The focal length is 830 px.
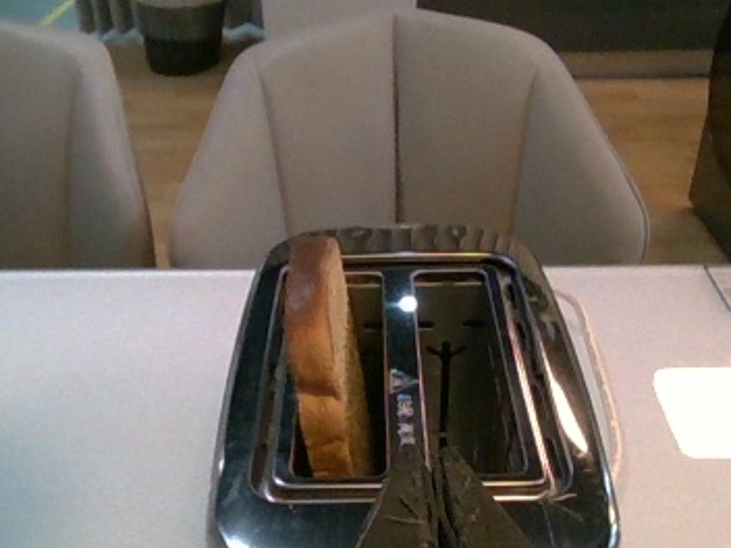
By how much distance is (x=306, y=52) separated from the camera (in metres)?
0.887

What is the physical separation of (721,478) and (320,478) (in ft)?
1.207

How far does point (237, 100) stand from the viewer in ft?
2.879

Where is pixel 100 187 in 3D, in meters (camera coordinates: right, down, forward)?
(-0.288, -0.094, 0.899)

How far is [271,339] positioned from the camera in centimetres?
37.9

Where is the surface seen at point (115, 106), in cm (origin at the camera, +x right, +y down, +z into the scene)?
(-27.7, -18.5, 91.5)

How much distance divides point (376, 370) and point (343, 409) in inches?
3.39

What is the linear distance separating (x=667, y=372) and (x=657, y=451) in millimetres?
94

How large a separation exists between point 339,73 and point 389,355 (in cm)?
58.8

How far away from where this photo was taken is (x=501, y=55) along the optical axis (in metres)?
0.899

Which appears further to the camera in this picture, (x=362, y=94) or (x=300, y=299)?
(x=362, y=94)

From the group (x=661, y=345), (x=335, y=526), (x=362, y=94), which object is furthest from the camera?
(x=362, y=94)

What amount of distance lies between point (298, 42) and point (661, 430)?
1.794 feet

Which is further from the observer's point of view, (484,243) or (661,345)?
(661,345)

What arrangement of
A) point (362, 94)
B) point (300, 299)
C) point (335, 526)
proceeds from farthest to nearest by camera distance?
point (362, 94) → point (300, 299) → point (335, 526)

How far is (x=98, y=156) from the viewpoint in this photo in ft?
2.940

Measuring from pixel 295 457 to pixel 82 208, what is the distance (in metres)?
0.687

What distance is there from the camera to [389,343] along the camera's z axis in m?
0.376

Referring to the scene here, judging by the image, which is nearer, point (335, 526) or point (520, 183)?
point (335, 526)

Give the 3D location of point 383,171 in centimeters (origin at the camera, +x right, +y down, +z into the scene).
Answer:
(1.9, -11.4, 92.3)

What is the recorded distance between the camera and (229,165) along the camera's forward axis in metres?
0.858

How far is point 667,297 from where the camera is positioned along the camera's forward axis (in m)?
0.748

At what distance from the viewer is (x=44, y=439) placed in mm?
597
